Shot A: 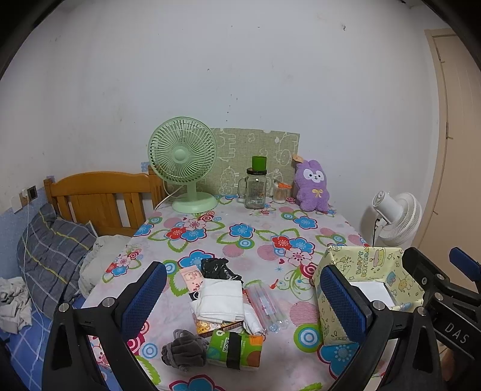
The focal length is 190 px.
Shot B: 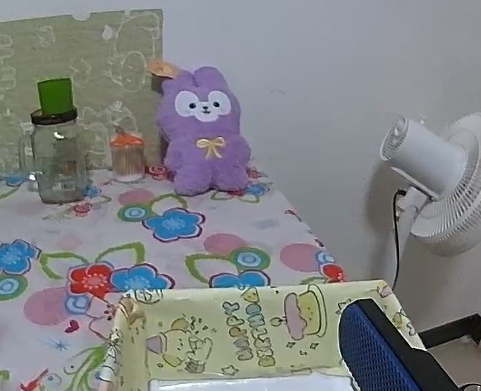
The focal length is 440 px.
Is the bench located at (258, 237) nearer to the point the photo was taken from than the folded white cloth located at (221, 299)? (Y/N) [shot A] N
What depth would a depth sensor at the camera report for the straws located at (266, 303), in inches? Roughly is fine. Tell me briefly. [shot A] Roughly 11 in.
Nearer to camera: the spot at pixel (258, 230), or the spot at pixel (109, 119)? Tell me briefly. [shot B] The spot at pixel (258, 230), I think.
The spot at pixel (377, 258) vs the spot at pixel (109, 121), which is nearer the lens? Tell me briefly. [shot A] I'd say the spot at pixel (377, 258).
